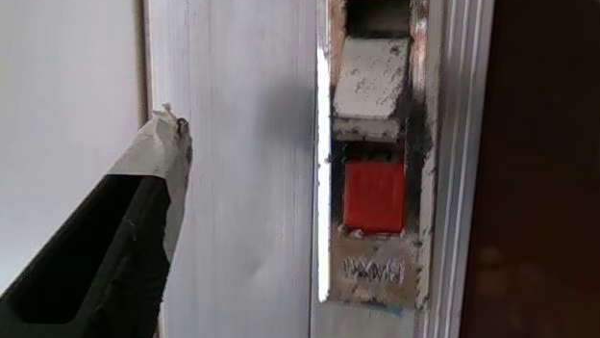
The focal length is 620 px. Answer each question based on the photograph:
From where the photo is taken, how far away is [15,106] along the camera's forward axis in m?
0.391

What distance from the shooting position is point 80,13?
36.8 centimetres

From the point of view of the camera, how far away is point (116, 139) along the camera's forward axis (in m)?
0.384

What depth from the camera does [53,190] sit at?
39.9cm

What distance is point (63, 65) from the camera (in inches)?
14.90

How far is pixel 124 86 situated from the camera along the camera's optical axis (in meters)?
0.375

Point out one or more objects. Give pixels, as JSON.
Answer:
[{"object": "latch", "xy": [374, 195]}]

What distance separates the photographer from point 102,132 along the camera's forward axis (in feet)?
1.262

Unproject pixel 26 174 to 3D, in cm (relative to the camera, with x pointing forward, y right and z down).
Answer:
(40.1, -16.9, 0.3)

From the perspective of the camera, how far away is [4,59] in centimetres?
38.5
